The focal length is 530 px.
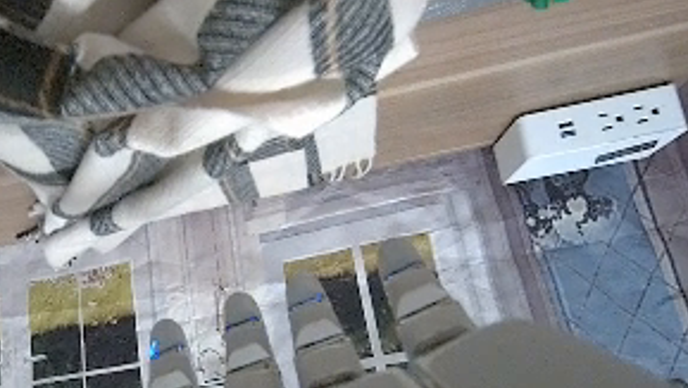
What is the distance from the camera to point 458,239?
0.67m

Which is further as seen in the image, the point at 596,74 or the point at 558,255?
the point at 558,255

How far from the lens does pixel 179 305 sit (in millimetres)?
617

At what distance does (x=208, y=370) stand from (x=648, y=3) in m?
0.49

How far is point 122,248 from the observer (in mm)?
638

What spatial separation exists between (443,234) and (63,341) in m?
0.48

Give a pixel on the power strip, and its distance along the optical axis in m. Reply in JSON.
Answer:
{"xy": [584, 132], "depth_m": 0.628}

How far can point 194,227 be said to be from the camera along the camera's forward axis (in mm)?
650

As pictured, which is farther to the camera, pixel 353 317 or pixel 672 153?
pixel 672 153

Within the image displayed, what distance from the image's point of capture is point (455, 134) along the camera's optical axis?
63.9 cm

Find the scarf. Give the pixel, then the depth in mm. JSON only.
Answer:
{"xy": [144, 44], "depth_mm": 263}

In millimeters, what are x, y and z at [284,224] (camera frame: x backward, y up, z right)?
(-663, -34, -75)

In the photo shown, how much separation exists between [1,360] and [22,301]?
7.9cm

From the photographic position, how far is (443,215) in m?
0.67

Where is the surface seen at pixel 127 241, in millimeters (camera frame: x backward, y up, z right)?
(-640, -51, -275)

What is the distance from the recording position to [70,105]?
24.5cm

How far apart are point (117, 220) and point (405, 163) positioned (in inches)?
14.30

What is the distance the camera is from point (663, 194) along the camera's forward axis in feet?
2.30
